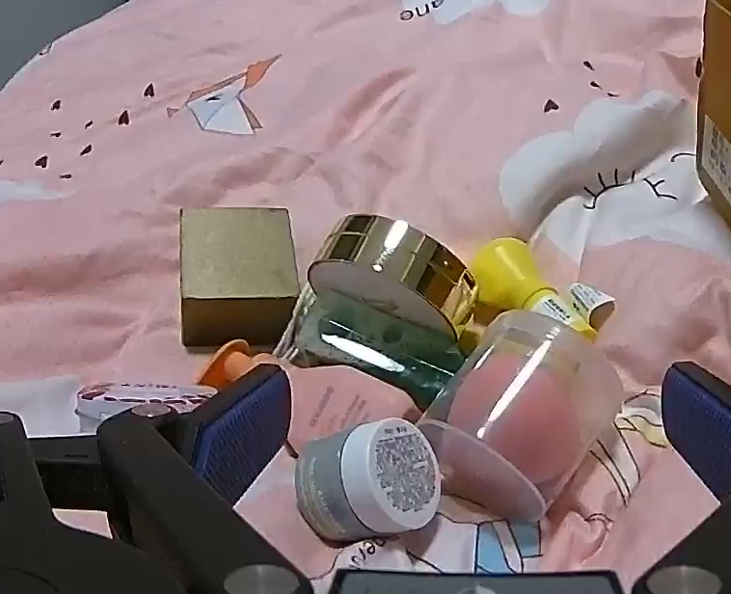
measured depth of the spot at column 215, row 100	57.7 cm
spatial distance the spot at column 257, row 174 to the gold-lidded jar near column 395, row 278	20.4 cm
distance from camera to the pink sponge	25.2 cm
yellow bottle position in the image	column 521, row 278
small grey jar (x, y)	column 366, row 475
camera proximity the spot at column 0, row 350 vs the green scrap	no green scrap in this image
